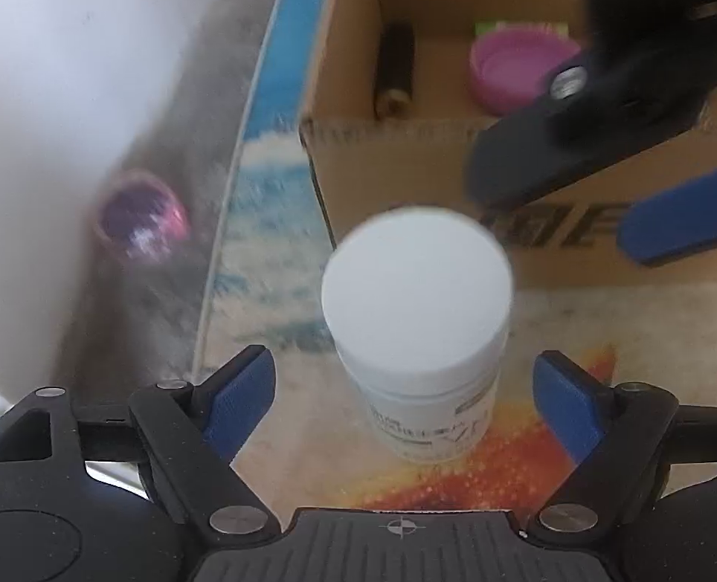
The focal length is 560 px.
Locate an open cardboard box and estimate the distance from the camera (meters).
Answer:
(403,154), 0.206 meters

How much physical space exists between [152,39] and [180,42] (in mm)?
122

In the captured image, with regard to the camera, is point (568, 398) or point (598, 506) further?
point (568, 398)

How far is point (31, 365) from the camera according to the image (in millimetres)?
791

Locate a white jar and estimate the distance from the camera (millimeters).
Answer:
(418, 303), 167 millimeters

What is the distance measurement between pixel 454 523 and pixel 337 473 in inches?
7.47

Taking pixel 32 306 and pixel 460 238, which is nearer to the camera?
pixel 460 238

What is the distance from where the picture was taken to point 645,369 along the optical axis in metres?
0.246

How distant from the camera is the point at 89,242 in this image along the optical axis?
0.938 meters

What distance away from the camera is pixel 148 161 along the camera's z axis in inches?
40.82

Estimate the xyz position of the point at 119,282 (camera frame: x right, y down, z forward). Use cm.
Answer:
(-42.2, -0.7, 93.2)

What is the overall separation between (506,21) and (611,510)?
1.241ft

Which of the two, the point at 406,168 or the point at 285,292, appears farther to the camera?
the point at 285,292

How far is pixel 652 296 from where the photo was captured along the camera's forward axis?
0.865ft

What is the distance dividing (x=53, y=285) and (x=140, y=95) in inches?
17.12

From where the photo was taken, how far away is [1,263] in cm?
71.6

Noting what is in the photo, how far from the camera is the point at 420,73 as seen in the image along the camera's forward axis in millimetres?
366

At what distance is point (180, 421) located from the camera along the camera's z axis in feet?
0.292

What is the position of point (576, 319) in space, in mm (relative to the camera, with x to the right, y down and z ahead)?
(108, 16, 265)
